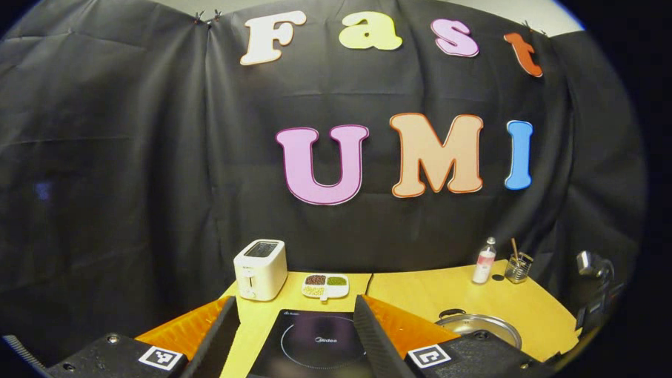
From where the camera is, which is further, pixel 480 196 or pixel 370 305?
pixel 480 196

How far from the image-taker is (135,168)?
1.674 feet

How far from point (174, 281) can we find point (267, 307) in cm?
36.2

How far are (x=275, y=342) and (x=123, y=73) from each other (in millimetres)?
955

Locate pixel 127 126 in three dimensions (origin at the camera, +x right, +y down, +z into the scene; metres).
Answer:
(-0.600, -0.223, 0.474)

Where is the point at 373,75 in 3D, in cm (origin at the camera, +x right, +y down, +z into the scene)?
(14.5, -43.5, 72.3)

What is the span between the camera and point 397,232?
0.796 m

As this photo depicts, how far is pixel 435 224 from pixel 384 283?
0.289 metres

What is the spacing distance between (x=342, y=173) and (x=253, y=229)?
407 millimetres

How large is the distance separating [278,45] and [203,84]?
347mm

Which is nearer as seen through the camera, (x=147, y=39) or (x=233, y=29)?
(x=147, y=39)

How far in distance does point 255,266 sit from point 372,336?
1.928 ft

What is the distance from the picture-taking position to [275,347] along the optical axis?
1.276 ft

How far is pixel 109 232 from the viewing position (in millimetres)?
414

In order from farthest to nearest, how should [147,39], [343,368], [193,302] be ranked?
[193,302] → [147,39] → [343,368]

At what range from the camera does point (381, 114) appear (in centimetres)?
74.0

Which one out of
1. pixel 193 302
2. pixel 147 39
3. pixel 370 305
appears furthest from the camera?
pixel 193 302

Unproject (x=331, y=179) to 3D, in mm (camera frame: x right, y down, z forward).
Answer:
(-14, -36, 801)

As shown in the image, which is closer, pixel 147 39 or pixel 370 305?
pixel 370 305

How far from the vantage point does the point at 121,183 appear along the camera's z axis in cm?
46.6

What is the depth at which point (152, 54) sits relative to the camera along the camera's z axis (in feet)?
1.660

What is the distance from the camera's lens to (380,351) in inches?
3.38

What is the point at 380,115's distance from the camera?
742 millimetres
